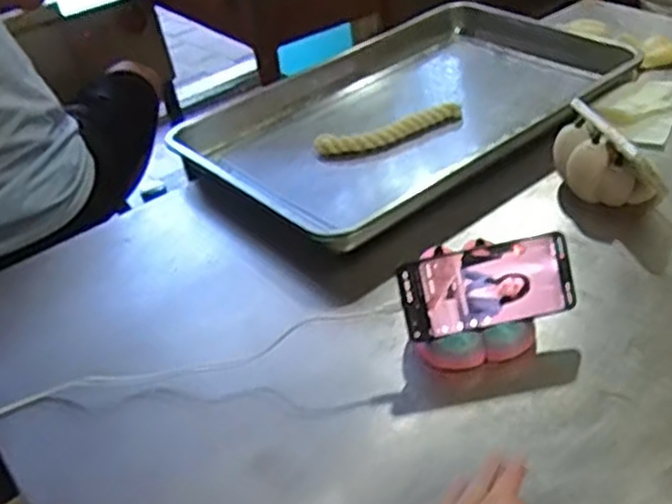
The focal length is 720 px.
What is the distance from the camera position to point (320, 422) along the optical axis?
634 mm

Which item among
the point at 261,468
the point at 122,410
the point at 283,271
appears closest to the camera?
the point at 261,468

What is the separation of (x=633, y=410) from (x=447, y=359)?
16.9cm

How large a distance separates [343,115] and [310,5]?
0.41 meters

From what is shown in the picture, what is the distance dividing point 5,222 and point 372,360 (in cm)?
71.7

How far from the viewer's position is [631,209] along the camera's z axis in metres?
0.82

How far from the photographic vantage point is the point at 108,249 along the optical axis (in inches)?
36.47

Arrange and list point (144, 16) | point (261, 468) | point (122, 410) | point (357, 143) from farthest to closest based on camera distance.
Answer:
point (144, 16)
point (357, 143)
point (122, 410)
point (261, 468)

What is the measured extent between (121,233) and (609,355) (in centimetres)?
62.8

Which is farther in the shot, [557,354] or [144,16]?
[144,16]

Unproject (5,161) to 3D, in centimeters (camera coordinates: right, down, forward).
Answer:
(-49.1, -13.4, 114.1)

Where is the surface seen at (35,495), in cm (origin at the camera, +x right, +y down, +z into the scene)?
(-25.9, 21.2, 64.8)

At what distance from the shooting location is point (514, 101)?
1085 mm

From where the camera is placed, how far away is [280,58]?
145.4cm

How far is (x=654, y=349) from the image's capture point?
0.64m

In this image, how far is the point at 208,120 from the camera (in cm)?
111.0

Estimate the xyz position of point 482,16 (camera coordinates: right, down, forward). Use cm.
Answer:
(25.4, -40.9, 123.8)

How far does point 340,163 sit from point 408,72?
27.1 cm

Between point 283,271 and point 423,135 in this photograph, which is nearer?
point 283,271

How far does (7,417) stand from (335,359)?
31.3 cm

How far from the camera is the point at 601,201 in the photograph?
82.6 cm

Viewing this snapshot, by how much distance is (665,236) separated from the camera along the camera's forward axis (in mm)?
771

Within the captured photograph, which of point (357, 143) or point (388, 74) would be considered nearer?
point (357, 143)
